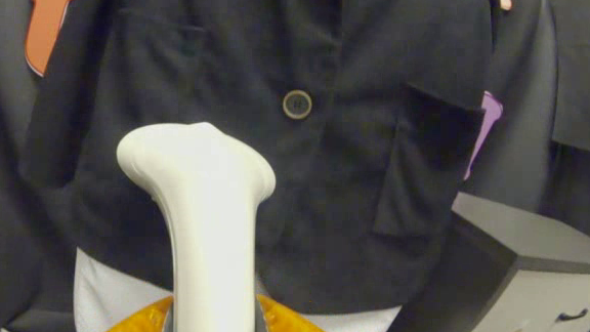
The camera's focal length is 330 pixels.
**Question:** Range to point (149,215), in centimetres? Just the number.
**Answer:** 23.3

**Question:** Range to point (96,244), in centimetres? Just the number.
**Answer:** 22.7

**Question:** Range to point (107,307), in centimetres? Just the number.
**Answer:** 23.3

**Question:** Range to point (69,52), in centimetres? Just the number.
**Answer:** 21.1

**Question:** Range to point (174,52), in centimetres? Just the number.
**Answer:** 22.2

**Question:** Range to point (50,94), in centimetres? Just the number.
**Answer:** 21.5

